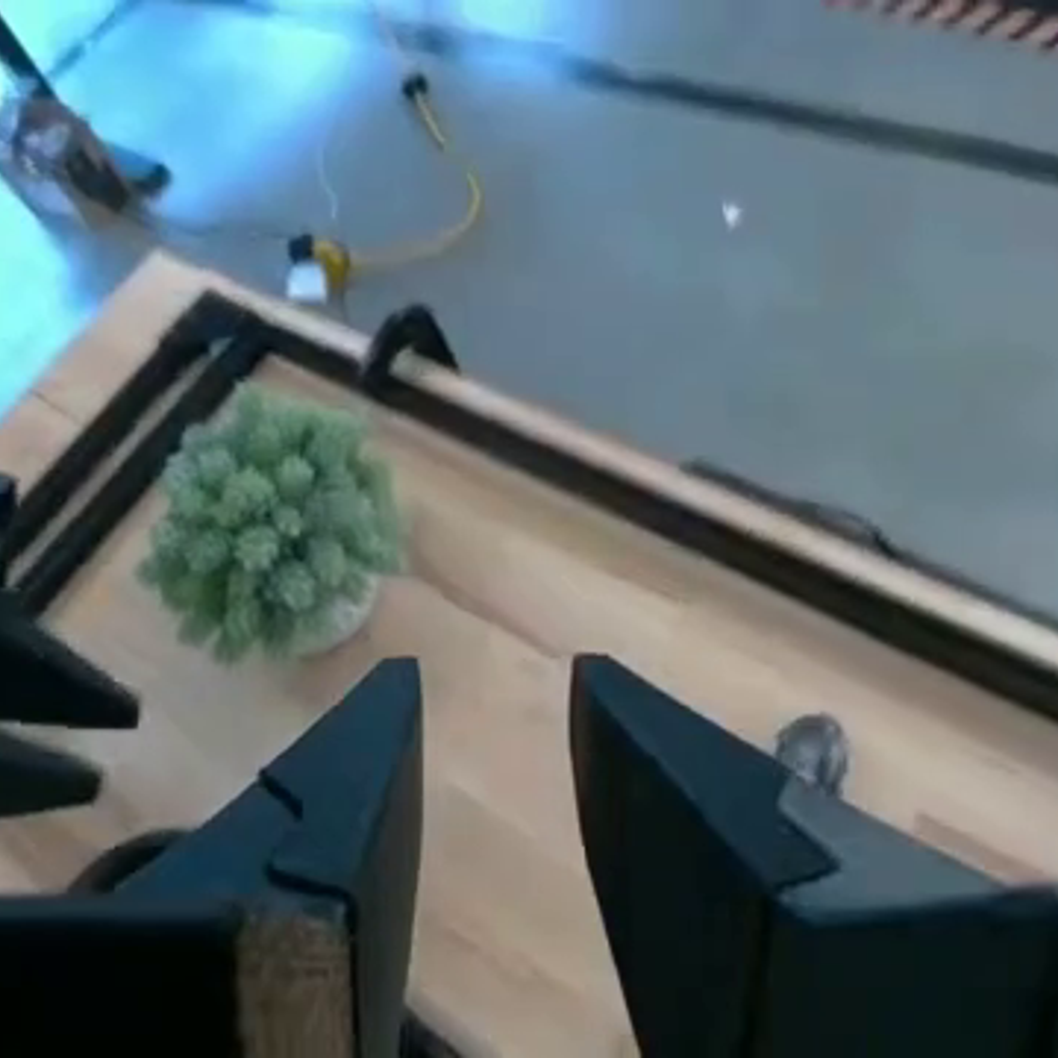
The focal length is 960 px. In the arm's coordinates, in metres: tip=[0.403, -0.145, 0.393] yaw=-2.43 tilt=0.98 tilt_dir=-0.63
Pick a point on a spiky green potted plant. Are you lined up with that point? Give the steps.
Spiky green potted plant: pixel (280, 530)
Spot straight below the gripper: (725, 1040)
Gap right in the picture ≈ -0.173 m
Gap up in the picture ≈ 0.227 m
Picture right, in the arm's axes = (cos(yaw), sin(yaw)) = (cos(-2.43), sin(-2.43)) = (-0.757, -0.653)
Picture up, in the arm's axes = (-sin(yaw), cos(yaw)) = (0.653, -0.757)
Move = gap right × picture right + gap up × picture up = -0.173 × (-0.757, -0.653) + 0.227 × (0.653, -0.757) = (0.279, -0.059) m
New position = tip + move = (0.403, -0.145) + (0.279, -0.059) = (0.682, -0.204) m
Length of the move = √(0.279² + (-0.059)²) = 0.285 m
Lined up (within 0.02 m)? 0.285 ≥ 0.02, so no
